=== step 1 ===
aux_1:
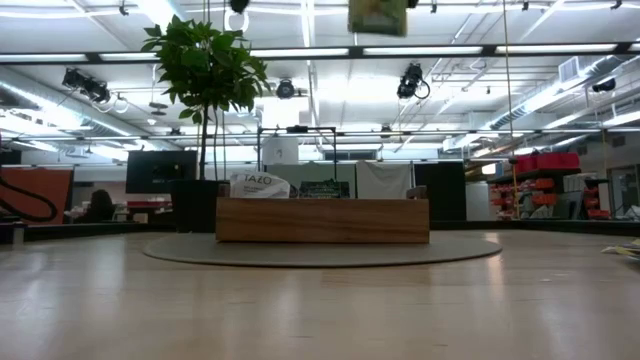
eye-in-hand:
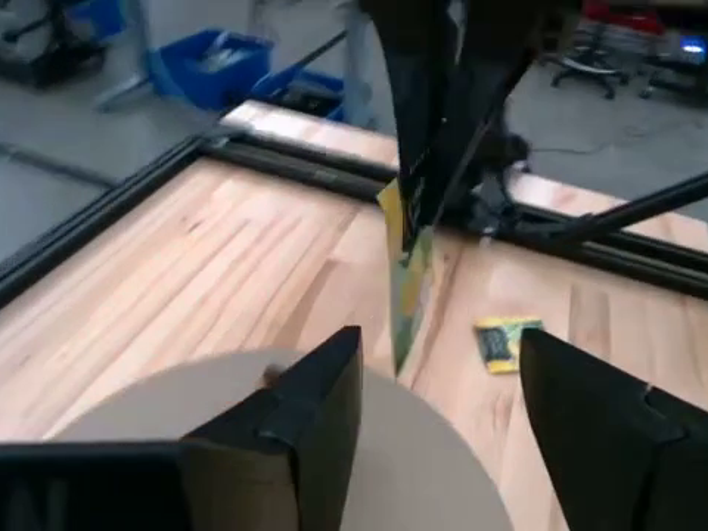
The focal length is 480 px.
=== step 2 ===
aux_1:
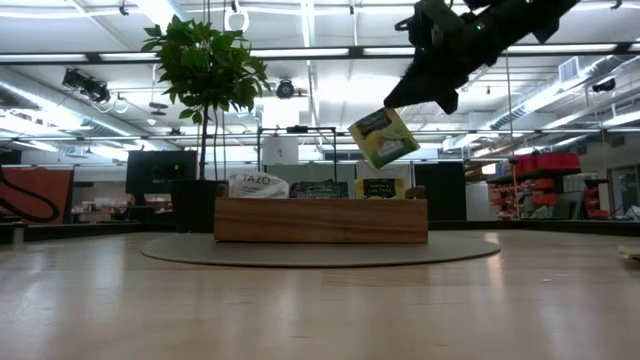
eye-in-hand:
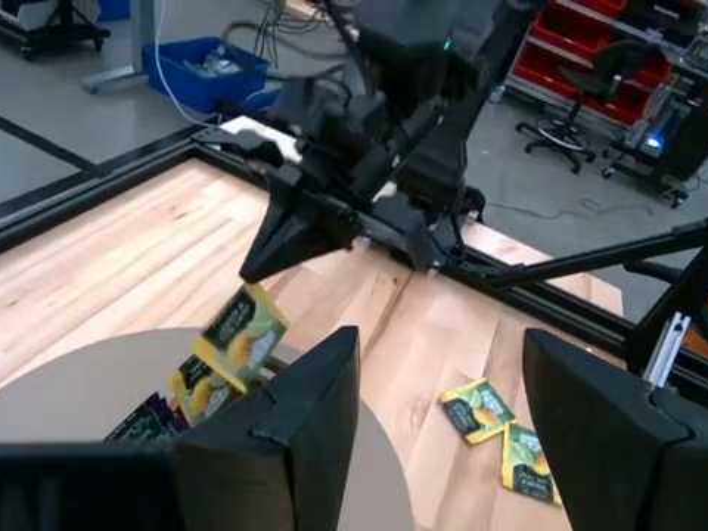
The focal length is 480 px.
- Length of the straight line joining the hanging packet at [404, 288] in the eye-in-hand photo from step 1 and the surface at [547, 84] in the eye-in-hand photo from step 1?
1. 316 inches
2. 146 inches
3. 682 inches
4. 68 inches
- 2. 146 inches
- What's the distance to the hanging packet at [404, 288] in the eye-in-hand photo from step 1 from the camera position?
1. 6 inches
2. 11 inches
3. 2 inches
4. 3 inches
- 1. 6 inches
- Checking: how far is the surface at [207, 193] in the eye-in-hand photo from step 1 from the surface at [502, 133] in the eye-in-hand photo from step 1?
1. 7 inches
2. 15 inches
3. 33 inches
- 2. 15 inches
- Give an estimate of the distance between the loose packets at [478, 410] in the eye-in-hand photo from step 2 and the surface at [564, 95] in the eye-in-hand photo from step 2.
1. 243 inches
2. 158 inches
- 2. 158 inches
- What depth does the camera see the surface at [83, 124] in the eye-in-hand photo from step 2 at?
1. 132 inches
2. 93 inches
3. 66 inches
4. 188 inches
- 2. 93 inches
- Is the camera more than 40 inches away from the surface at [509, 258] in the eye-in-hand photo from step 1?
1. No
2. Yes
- 1. No
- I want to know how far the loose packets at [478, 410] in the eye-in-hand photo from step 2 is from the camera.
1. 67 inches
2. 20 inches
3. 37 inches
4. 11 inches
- 2. 20 inches
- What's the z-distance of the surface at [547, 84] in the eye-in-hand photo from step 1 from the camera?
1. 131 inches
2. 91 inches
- 1. 131 inches
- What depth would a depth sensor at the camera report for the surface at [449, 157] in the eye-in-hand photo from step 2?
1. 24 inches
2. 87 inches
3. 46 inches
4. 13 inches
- 1. 24 inches
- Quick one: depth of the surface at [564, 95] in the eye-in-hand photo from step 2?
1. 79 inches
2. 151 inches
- 2. 151 inches
